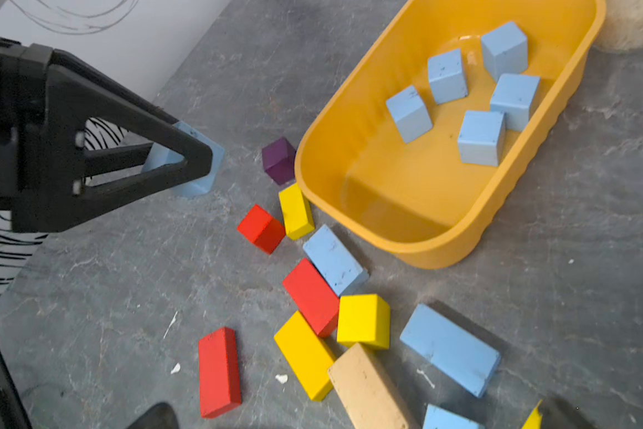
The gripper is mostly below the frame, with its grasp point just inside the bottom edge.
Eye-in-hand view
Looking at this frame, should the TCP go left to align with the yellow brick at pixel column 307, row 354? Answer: Yes.
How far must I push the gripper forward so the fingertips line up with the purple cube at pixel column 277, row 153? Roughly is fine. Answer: Approx. 30 cm.
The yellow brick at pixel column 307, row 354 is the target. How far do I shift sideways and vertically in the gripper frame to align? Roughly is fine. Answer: Left by 4 cm, down by 13 cm.
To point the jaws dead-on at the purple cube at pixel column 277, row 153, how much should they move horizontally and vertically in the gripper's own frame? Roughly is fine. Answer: Left by 8 cm, down by 4 cm.
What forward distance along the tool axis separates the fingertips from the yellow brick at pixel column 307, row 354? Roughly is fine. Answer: Approx. 14 cm.
